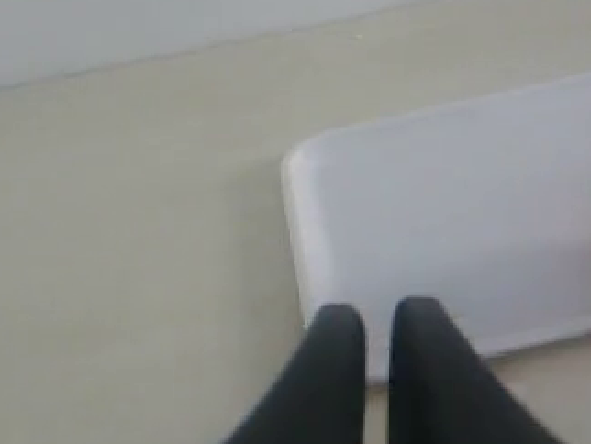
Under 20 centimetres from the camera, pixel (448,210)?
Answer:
Nope
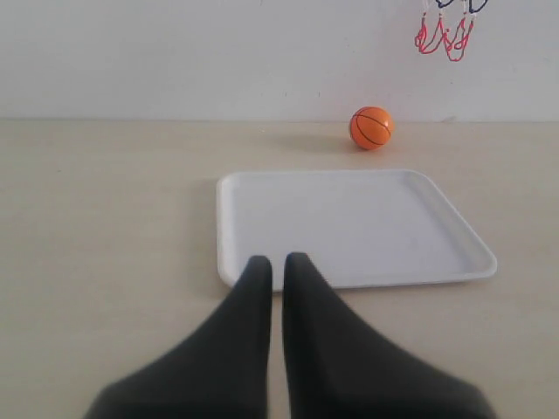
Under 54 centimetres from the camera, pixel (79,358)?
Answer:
Yep
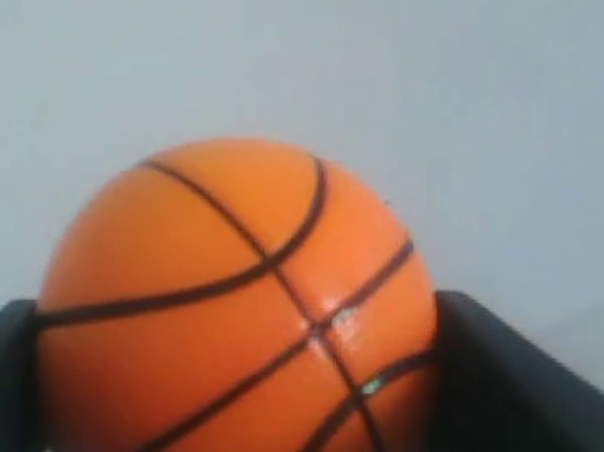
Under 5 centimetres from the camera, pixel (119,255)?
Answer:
Nope
